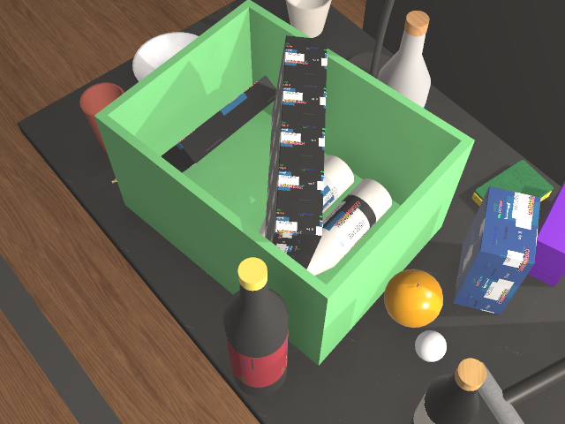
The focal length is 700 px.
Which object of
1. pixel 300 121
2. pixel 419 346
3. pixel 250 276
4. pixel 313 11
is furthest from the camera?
pixel 313 11

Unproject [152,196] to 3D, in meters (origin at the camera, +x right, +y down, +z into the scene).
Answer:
(-0.183, -0.022, 0.985)

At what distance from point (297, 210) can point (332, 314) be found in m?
0.14

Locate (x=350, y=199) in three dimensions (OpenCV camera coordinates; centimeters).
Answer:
(10.1, -1.9, 105.0)

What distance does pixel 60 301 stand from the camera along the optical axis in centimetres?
201.4

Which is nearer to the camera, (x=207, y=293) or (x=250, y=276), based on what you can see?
(x=250, y=276)

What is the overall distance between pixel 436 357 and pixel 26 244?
152.6 centimetres

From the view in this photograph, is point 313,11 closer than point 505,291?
No

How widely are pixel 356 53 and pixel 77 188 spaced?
55.5 centimetres

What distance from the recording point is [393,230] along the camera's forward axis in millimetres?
841

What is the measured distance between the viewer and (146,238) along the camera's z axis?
1080mm

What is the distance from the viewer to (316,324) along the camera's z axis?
2.850 ft

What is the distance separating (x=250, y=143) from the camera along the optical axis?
1.17 metres

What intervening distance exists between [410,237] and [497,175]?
253 millimetres

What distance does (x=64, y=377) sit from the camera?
43.9 centimetres

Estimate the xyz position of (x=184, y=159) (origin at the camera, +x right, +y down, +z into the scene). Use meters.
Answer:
(-0.137, -0.074, 0.981)

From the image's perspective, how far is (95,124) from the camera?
1083mm

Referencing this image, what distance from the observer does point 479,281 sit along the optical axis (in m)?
0.95

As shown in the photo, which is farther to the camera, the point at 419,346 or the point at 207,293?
the point at 207,293

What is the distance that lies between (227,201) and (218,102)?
0.528ft

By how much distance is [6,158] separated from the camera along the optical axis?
2282 mm

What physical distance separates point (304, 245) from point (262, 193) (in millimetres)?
290

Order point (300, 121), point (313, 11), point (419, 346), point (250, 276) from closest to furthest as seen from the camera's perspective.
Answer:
point (250, 276)
point (300, 121)
point (419, 346)
point (313, 11)
